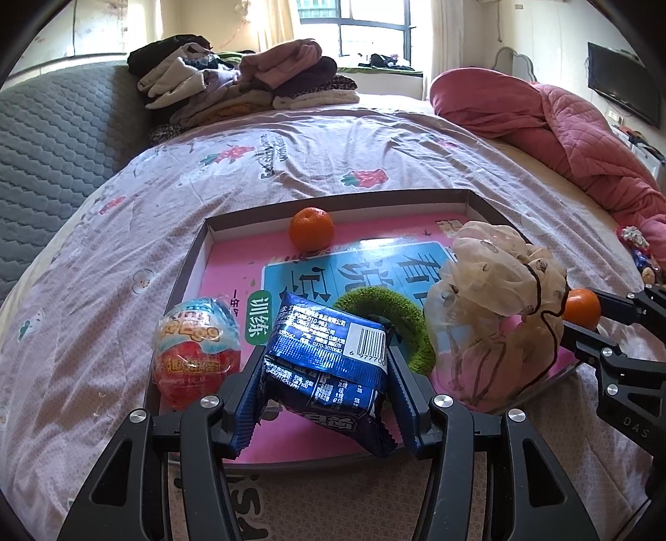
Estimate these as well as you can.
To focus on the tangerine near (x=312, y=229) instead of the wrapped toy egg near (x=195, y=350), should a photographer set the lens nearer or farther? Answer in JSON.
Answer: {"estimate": "farther"}
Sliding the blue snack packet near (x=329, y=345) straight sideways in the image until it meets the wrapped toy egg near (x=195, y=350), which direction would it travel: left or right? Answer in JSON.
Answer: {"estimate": "left"}
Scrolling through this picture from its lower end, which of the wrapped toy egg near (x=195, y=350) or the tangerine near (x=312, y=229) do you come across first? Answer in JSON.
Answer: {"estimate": "the wrapped toy egg"}
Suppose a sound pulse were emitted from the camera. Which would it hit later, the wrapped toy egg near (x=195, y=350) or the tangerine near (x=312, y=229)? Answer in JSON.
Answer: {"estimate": "the tangerine"}
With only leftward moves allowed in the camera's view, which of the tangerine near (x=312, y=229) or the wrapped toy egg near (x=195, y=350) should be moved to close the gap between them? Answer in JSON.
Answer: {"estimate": "the tangerine"}
